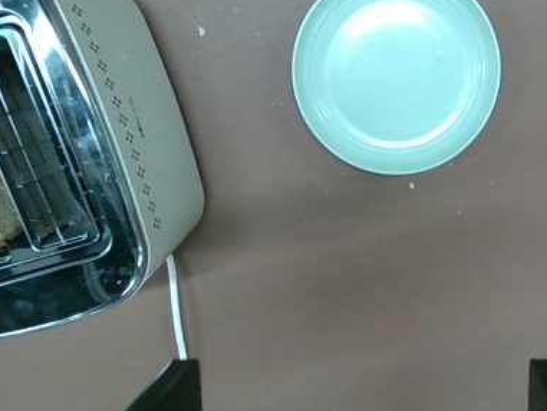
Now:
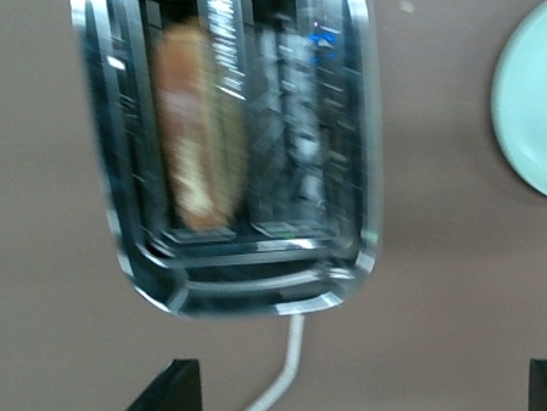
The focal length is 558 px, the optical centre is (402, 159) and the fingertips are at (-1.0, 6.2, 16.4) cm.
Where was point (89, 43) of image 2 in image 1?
out of view
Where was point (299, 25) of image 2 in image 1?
[21, 70]
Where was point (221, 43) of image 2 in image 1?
out of view
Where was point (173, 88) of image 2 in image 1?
out of view
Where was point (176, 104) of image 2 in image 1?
out of view
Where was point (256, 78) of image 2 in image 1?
[0, 122]
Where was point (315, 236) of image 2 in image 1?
[84, 244]
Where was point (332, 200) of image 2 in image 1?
[90, 210]
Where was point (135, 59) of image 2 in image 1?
out of view
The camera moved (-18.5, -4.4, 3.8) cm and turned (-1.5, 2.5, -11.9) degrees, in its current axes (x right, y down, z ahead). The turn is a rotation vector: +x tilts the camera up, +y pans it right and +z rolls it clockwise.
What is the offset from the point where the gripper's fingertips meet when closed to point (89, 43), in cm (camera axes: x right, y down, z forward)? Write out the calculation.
Same point in image 1: out of view, so can't triangulate
Depth ~ 28.8 cm
Right of the camera = (x - centre x) * depth / focal length = (89 - 402) * 28.8 / 558 = -16.2 cm
Down from the camera = (y - centre y) * depth / focal length = (43 - 159) * 28.8 / 558 = -6.0 cm
Offset = (right, down, depth) - fingertips = (-16.2, -6.0, 28.8) - (-1.0, 6.2, 16.4) = (-15.2, -12.2, 12.4) cm
Between the fingers? no
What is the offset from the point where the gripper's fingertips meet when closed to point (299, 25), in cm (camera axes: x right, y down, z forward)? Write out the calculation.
Same point in image 1: (21, 70)
Lens distortion: small
Without the rotation = (21, 70) rotated by (1.5, -2.5, 11.9) degrees = (11, -30)
Parallax in x = 11 - 299 = -288 px
Pixels from centre = 11 - 402 = -391 px
Depth = (focal length * move right - pixels from centre * move ahead) / parallax = (558 * (-18.5) - (-391) * 3.8) / (-288) = (-10323 - (-1485.8)) / (-288) = -8837.2 / (-288) = 30.7 cm
Right of the camera = (x - centre x) * depth / focal length = (299 - 402) * 30.7 / 558 = -5.7 cm
Down from the camera = (y - centre y) * depth / focal length = (25 - 159) * 30.7 / 558 = -7.4 cm
Offset = (right, down, depth) - fingertips = (-5.7, -7.4, 30.7) - (-1.0, 6.2, 16.4) = (-4.7, -13.6, 14.3) cm
Between the fingers? no
